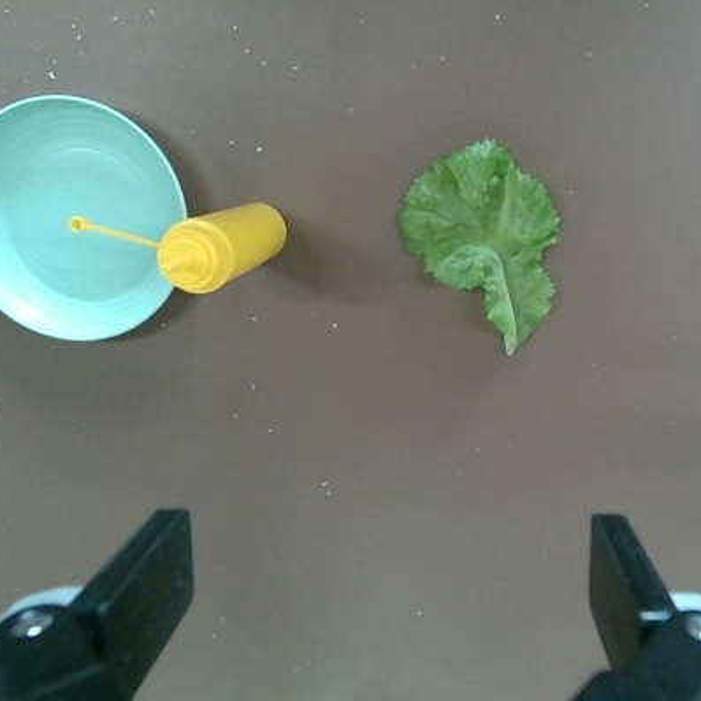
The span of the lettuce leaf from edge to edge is 142 mm.
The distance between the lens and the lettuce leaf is 544 mm.
